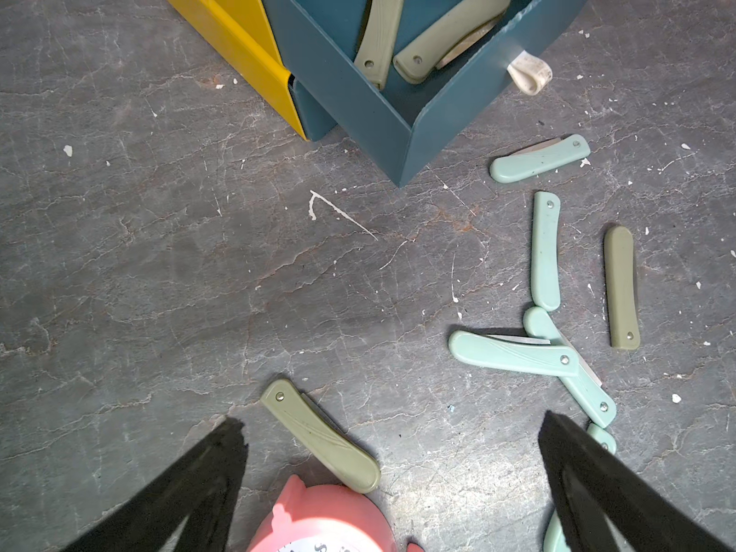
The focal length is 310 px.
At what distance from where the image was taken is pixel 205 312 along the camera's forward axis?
251 mm

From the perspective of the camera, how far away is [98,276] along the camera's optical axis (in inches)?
10.11

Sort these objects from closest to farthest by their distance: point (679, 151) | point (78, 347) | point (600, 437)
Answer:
point (600, 437) < point (78, 347) < point (679, 151)

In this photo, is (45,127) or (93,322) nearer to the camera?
(93,322)

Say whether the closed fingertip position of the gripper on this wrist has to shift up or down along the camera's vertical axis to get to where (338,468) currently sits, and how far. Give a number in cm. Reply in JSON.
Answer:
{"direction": "down", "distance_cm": 7.7}

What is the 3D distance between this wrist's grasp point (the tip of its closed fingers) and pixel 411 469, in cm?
15.9

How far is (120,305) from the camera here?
25.3 centimetres

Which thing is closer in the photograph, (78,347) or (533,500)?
(533,500)

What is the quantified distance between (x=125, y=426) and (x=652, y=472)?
391mm

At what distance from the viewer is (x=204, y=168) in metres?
0.27

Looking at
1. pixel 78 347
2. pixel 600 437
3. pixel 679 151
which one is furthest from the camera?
pixel 679 151

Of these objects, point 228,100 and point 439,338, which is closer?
point 439,338

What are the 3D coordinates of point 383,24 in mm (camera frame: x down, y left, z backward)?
(-152, -11, -194)

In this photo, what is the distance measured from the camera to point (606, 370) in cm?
23.7

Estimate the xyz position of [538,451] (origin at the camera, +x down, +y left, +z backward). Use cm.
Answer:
(12.5, -13.0, -22.9)

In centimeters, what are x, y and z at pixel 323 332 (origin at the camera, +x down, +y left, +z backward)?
(4.1, 3.4, -24.7)

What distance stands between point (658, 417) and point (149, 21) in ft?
1.80

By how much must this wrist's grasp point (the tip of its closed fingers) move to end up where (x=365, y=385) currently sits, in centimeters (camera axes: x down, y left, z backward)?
(3.1, 1.0, -14.3)

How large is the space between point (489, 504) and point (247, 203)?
28.7 cm

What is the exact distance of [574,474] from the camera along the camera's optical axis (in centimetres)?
7.8

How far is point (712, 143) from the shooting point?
0.27 m

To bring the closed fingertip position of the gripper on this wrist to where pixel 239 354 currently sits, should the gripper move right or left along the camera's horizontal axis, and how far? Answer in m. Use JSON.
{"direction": "left", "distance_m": 0.104}

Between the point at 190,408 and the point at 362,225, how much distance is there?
180 mm

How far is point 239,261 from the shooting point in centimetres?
25.7

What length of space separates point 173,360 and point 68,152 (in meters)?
0.19

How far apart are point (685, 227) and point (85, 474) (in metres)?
0.51

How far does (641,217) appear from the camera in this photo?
26.1 cm
